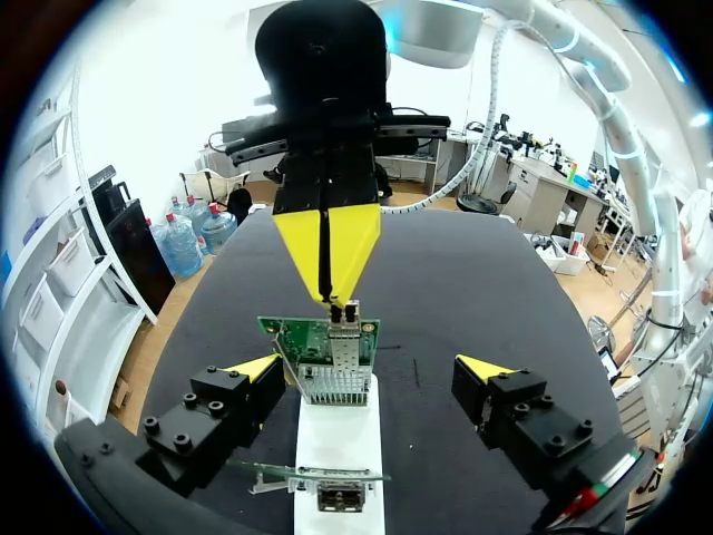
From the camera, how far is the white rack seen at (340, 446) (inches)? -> 6.6 inches
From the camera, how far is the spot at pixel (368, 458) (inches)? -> 6.4 inches
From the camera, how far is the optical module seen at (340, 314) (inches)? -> 4.5 inches
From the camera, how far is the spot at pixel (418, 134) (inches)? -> 4.7 inches
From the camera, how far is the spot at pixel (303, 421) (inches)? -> 7.2 inches
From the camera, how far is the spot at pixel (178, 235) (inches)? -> 47.7 inches
